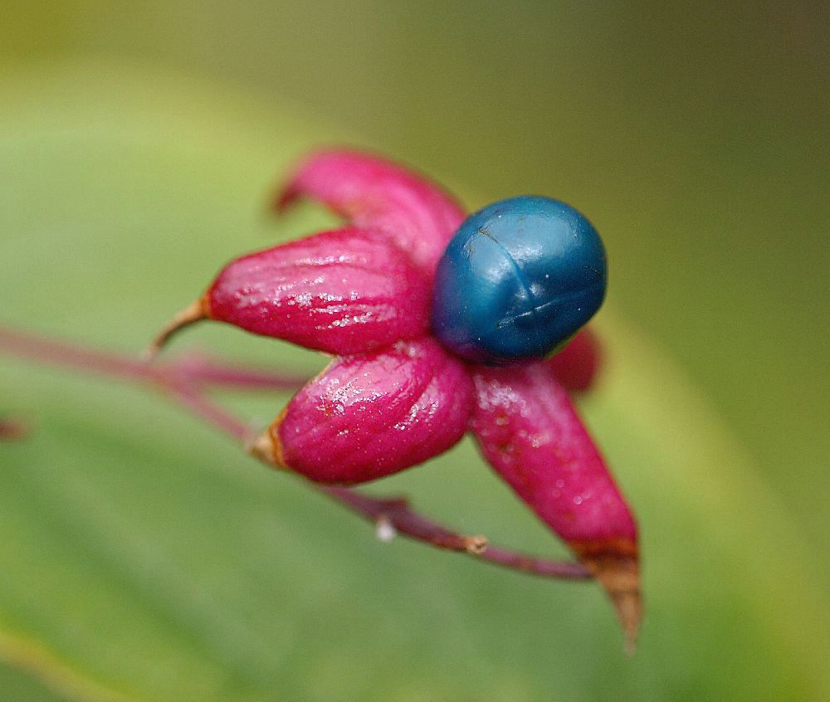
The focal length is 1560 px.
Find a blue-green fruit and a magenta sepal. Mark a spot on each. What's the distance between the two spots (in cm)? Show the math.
Blue-green fruit: at (518, 280), depth ≈ 5.9 cm
Magenta sepal: at (560, 476), depth ≈ 6.1 cm
Gap across the image ≈ 0.8 cm
Depth gap = 6.1 − 5.9 = 0.2 cm
Straight-line distance = √(gap across the image² + depth gap²) = √(0.8² + 0.2²) = 0.8 cm
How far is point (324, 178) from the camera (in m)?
0.07
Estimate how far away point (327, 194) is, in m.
0.07
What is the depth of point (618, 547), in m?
0.06
